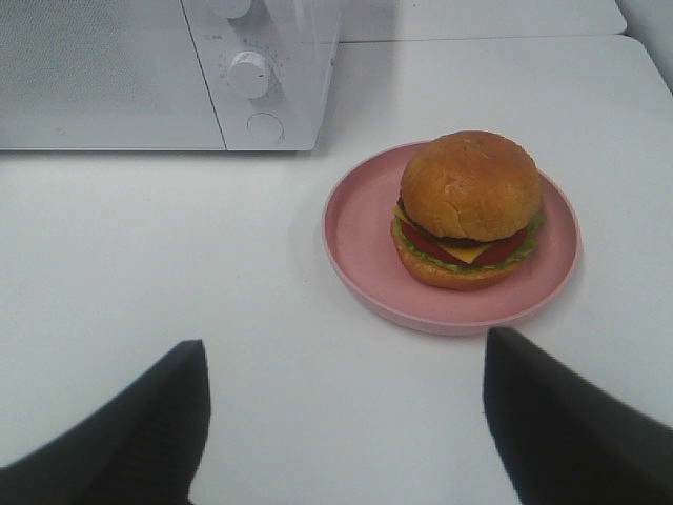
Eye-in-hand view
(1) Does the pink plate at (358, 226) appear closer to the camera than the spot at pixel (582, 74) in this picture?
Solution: yes
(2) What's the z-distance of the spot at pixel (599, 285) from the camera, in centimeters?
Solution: 42.2 cm
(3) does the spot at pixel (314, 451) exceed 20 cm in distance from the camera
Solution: yes
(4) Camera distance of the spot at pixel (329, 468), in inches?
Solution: 13.5 in
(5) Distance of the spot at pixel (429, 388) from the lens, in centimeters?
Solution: 37.4 cm
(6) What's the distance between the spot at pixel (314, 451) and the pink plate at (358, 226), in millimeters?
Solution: 197 mm
